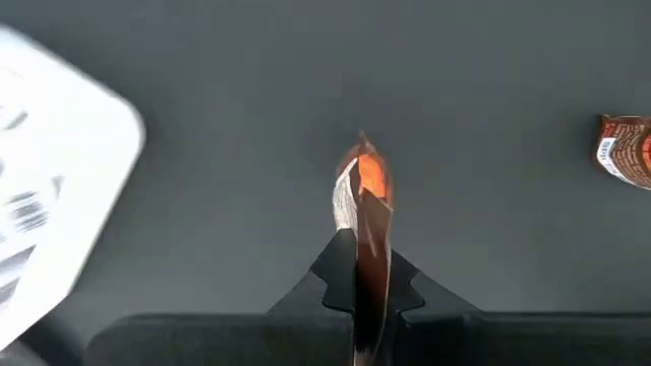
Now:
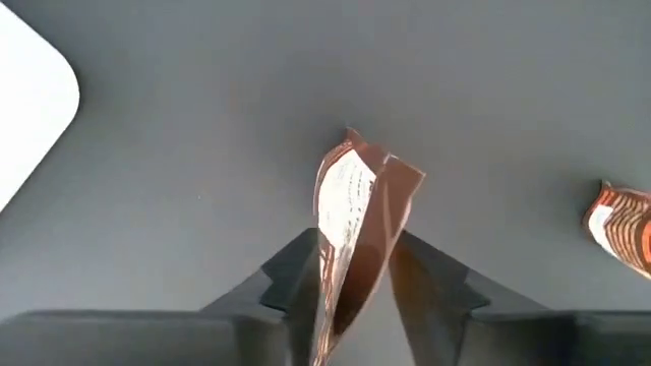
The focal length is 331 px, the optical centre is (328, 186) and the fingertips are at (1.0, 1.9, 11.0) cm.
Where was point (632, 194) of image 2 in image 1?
[628, 120]
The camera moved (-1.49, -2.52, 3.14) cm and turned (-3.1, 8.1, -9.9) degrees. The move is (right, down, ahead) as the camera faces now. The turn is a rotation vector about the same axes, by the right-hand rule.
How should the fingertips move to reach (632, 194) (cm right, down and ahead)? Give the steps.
Same point in image 1: (628, 120)
Lens distortion: small
With the camera's turn undone = (628, 120) rotated by (3.1, -8.1, 9.9) degrees = (561, 153)
Shift in x = 561 - 632 = -71 px
Pixels from centre = 561 - 328 = 233 px
Depth = (focal length · move right - pixels from centre · move ahead) / shift = (331 · (-1.49) - 233 · 3.14) / (-71) = (-493.19 - 731.62) / (-71) = -1224.81 / (-71) = 17.3 cm
Right of the camera ≈ 16.1 cm
Down from the camera ≈ 0.4 cm
From the fingertips = (right, down, depth) - fingertips = (16.1, 0.4, 17.3) - (1.0, 1.9, 11.0) = (15.1, -1.5, 6.3) cm
Between the fingers? no
